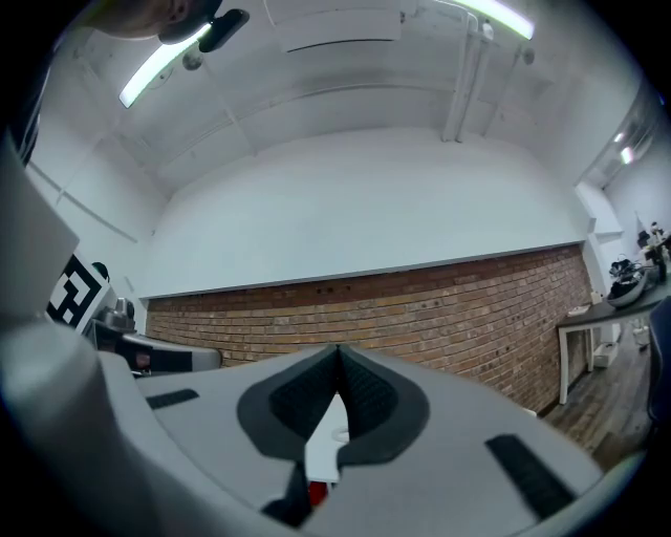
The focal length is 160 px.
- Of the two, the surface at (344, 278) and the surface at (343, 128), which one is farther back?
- I think the surface at (343, 128).
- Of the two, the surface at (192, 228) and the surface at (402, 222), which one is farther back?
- I think the surface at (192, 228).
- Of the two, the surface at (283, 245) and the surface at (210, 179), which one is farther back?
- I think the surface at (210, 179).
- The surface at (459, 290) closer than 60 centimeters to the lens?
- no
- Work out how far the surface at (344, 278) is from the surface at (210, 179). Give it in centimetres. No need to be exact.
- Roughly 222 centimeters.
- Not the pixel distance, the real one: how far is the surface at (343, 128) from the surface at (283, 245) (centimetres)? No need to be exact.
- approx 163 centimeters
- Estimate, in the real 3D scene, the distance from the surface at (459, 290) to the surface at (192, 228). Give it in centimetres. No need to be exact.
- Roughly 243 centimeters.
